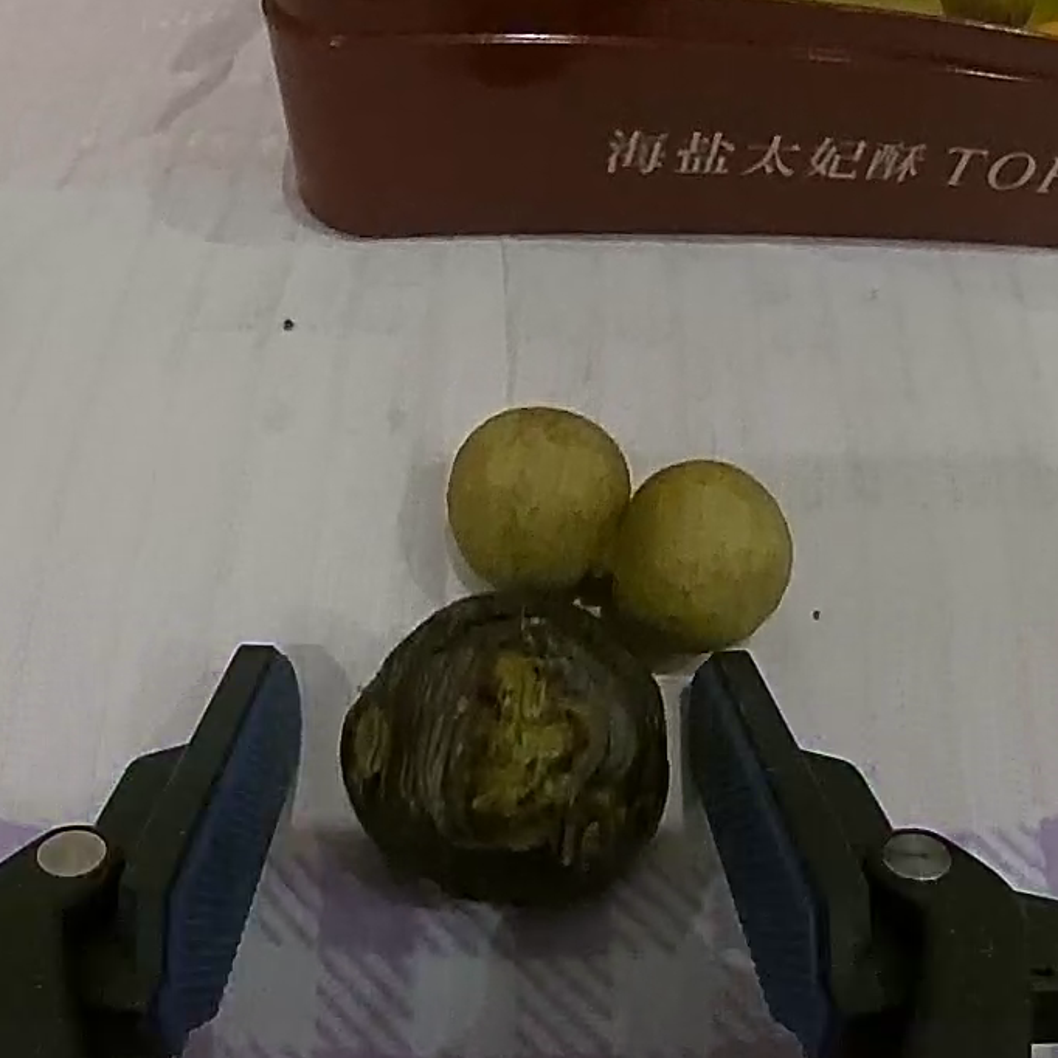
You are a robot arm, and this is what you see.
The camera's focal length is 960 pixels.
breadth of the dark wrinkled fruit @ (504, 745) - 1.5 inches
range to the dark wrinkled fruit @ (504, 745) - 3.8 inches
